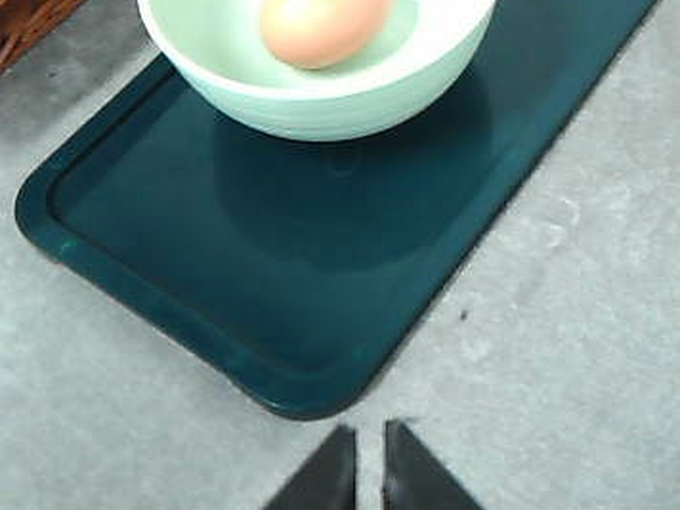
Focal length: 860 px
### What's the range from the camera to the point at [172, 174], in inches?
Looks like 14 in.

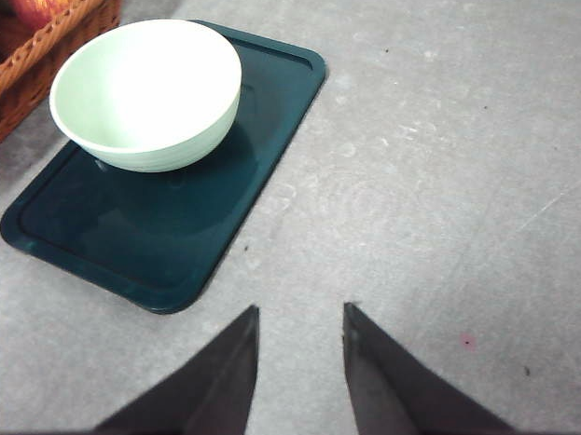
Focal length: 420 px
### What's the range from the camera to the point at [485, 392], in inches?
Looks like 10 in.

